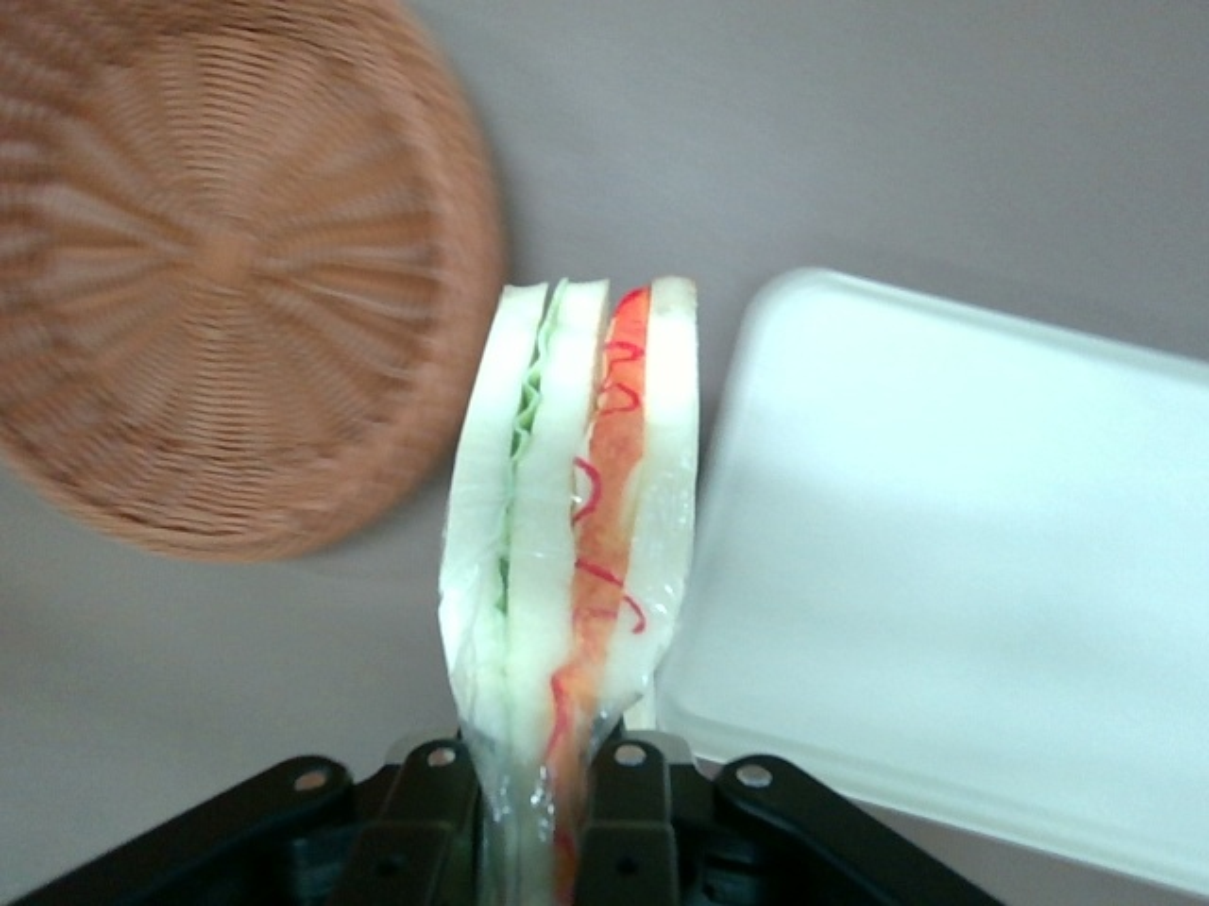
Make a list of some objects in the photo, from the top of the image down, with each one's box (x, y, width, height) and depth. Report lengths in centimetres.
- brown wicker basket: [0, 0, 501, 561]; 37.0 cm
- white plastic tray: [659, 272, 550, 621]; 37.4 cm

